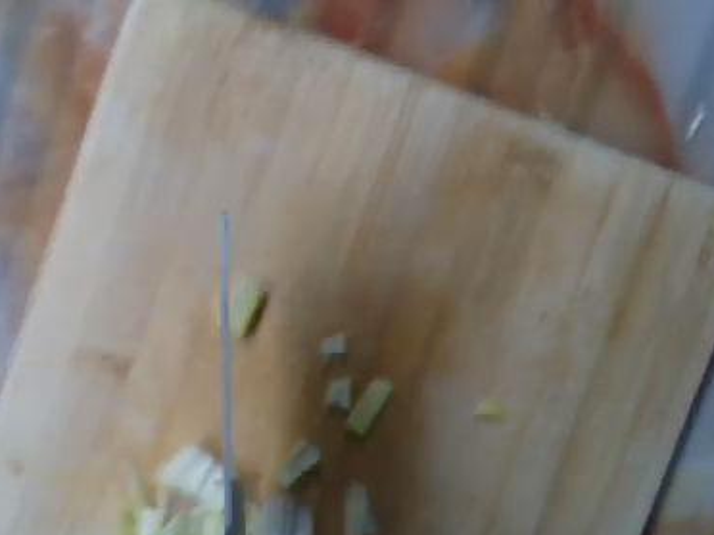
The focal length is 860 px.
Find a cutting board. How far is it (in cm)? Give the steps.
Position in the image: (515, 261)
Edges: (32, 303), (649, 508)
Size in pixels = √((649 − 32)² + (508 − 303)²) = 650 px
Actual size ≈ 23.5 cm
Depth = focal length × actual size / size in pixels = 860 × 23.5 / 650 = 31.1 cm
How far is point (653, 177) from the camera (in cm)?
30.9
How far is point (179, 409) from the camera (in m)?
0.303
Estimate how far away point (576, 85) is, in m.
0.321
